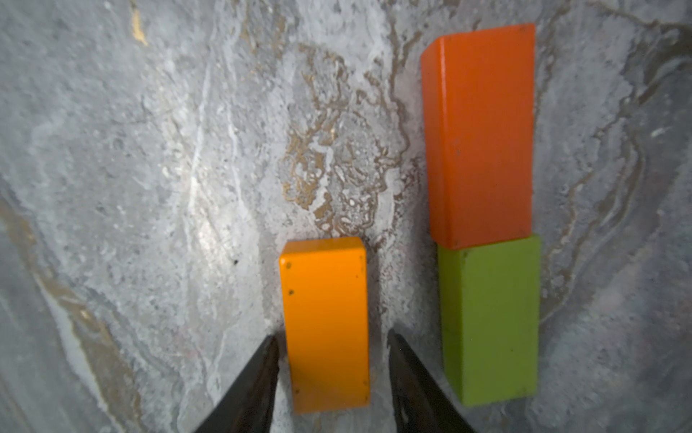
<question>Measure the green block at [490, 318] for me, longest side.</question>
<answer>2.3 inches.</answer>
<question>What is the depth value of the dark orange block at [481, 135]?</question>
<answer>2.9 inches.</answer>
